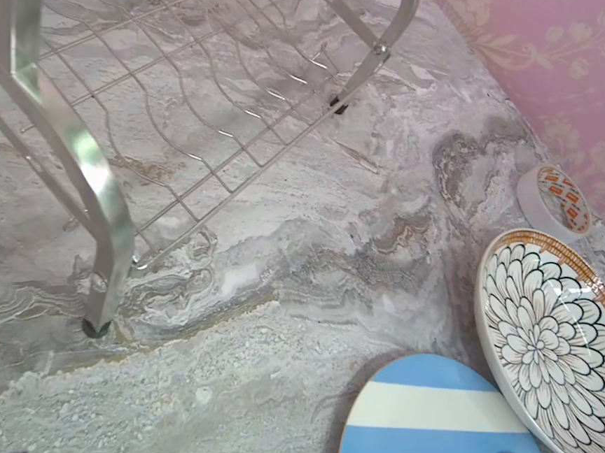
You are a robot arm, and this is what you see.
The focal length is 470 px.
Question: Depth estimate for the spot at (334, 297), please. No need to be exact.
Answer: roughly 38cm

Question: Report the point-to-point distance between the spot at (601, 22) and the spot at (316, 243). No need to be exact.
Answer: roughly 50cm

Question: What depth would a depth sensor at the camera report for the spot at (316, 243)? No need to be exact.
Answer: roughly 40cm

Question: Less than 20cm between the lens and the spot at (279, 433)? Yes or no?
Answer: no

Question: Say which is nearer to the lens: the spot at (601, 22) or the spot at (316, 262).
Answer: the spot at (316, 262)

Question: Range to the spot at (122, 117)? No need to be exact.
Answer: roughly 35cm

